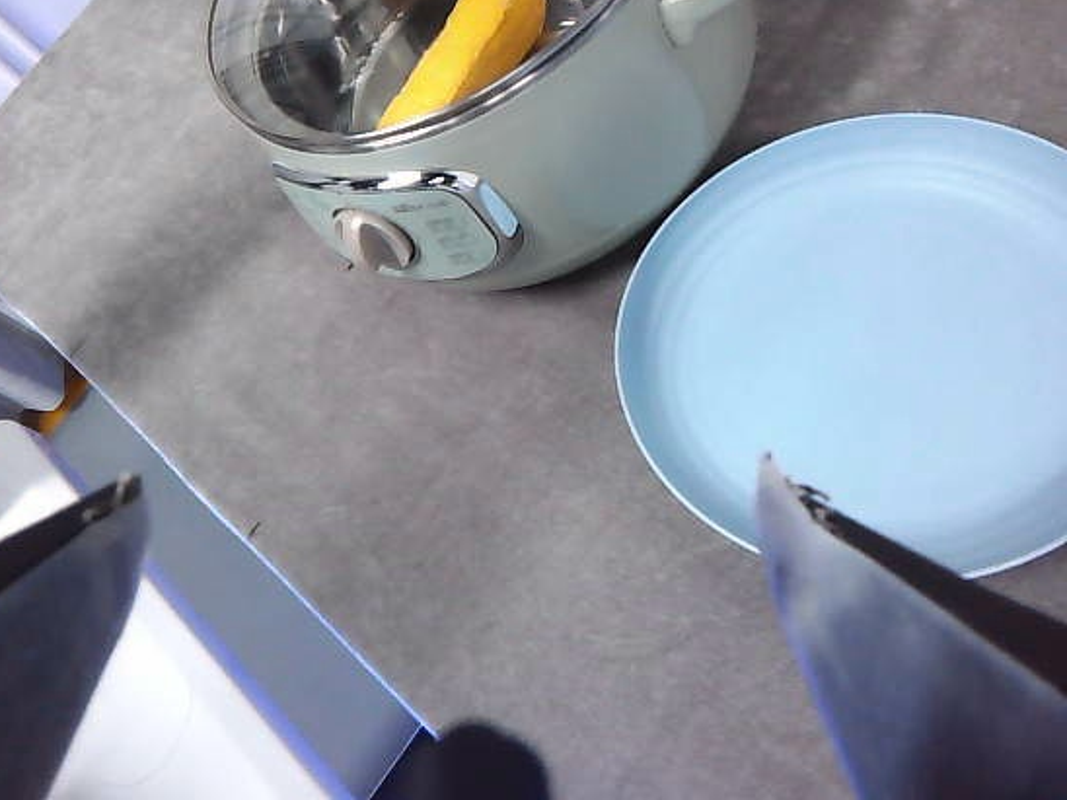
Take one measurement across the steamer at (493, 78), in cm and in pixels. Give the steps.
Real size ≈ 24.7 cm
Edges: (213, 78), (748, 78)
Size in pixels = 748 − 213 = 535 px
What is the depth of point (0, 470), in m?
0.582
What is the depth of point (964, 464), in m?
0.322
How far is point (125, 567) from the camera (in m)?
0.119
